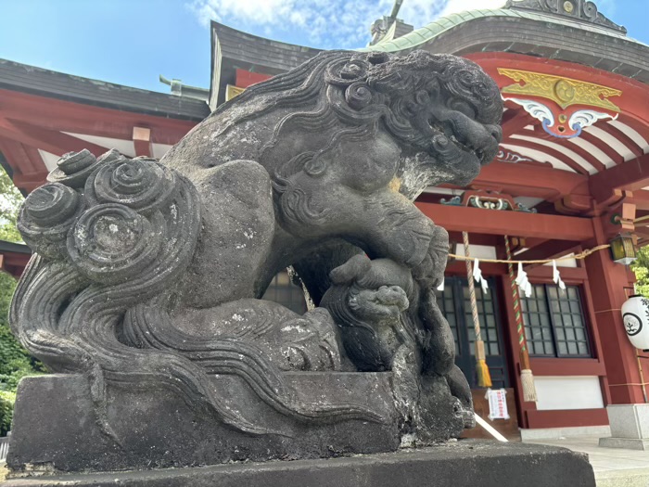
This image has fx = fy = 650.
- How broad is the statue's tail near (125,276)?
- The breadth of the statue's tail near (125,276) is about 1.4 feet.
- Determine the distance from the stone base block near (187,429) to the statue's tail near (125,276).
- The 3D distance between the stone base block near (187,429) and the statue's tail near (125,276) comes to 1.1 feet.
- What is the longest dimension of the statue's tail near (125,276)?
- The longest side of the statue's tail near (125,276) is approximately 2.2 feet.
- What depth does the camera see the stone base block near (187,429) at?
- The distance from the camera to the stone base block near (187,429) comes out to 4.3 feet.
